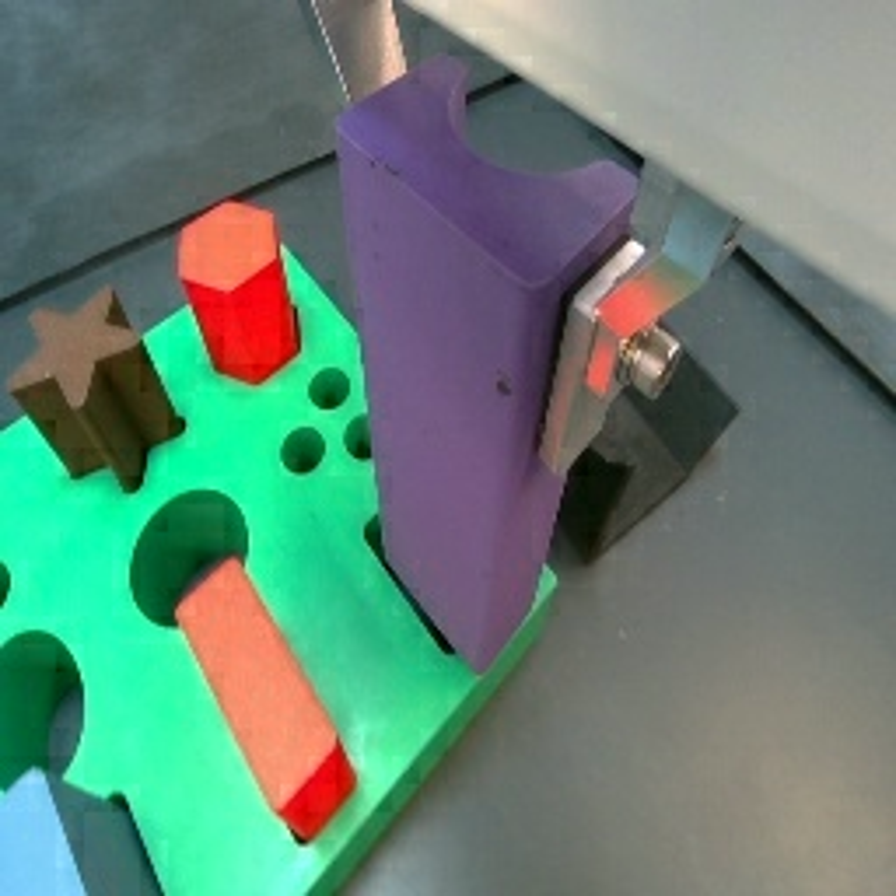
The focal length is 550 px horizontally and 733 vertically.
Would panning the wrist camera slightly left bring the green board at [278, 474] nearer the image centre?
Yes
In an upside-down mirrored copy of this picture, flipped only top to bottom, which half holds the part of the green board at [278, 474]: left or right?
Left
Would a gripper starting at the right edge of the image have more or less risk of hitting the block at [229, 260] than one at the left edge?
Less
